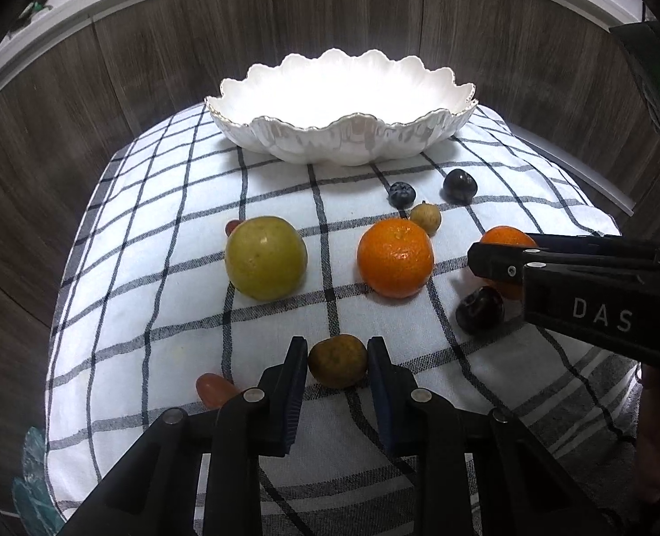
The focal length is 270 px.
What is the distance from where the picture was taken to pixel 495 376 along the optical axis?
0.122 metres

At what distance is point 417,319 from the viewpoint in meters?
0.148

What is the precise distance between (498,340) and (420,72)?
0.338 metres

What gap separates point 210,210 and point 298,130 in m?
0.102

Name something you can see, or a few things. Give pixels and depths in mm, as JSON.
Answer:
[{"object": "dark cherry", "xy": [480, 309], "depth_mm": 126}, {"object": "small brownish-green fruit", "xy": [338, 360], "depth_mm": 111}, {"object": "checked cloth", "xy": [163, 329], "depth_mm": 151}, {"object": "small reddish grape", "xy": [214, 388], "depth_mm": 117}]

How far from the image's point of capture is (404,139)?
7.17 inches

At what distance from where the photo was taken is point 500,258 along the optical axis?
0.114 meters

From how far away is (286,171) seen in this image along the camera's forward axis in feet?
0.781

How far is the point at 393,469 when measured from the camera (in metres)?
0.100

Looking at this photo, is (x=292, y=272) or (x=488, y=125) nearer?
(x=292, y=272)

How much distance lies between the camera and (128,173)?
0.886 feet

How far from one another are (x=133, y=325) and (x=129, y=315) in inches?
0.42

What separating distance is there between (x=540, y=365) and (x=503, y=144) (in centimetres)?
25.8

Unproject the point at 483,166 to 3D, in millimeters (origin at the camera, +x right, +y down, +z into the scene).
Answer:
(154, -104, 231)

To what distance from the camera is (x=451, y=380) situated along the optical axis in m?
0.125

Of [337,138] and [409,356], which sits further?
[337,138]

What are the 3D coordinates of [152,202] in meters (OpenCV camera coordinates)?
(-0.180, -0.067, 0.229)

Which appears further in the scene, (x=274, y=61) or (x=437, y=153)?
(x=274, y=61)
